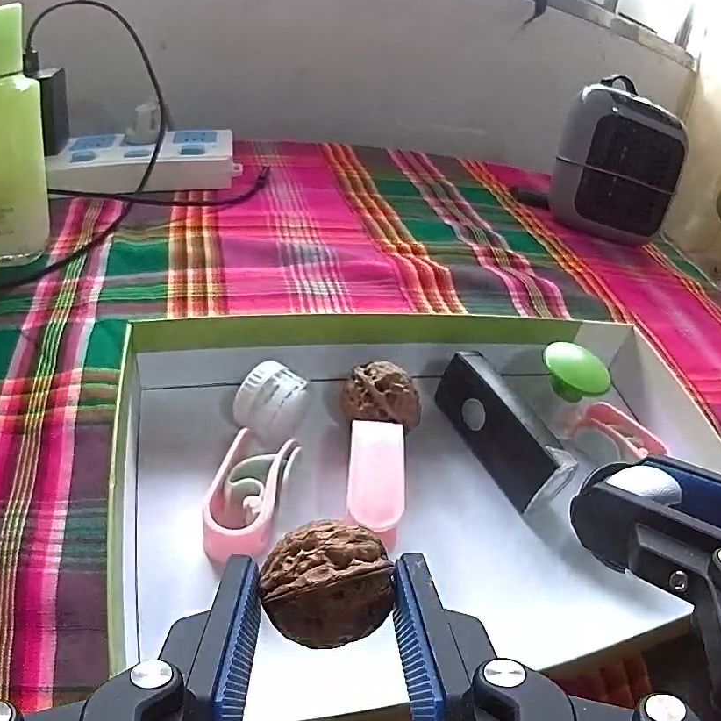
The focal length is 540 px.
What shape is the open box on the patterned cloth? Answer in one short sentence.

The open box is rectangular.

depth from camera for the black bar at [505, 439]
I need it in millimetres. Reply in plain English.

From where the picture was taken, the black bar at [505, 439] is about 197 millimetres away.

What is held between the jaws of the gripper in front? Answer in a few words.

a walnut

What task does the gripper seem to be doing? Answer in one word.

Grasping

width of the white cap at [270, 392], in millimetres? Reply in plain English.

The true width of the white cap at [270, 392] is 24 millimetres.

the power strip at [134, 158] or the brown walnut at [325, 596] nearer to camera
Reply in plain English.

In the comparison between the power strip at [134, 158] and the brown walnut at [325, 596], the closer to the camera is the brown walnut.

Find the depth of the pink case at [378, 482]. I need it in millimetres. Reply in plain English.

From the lens, the pink case at [378, 482] is about 170 millimetres away.

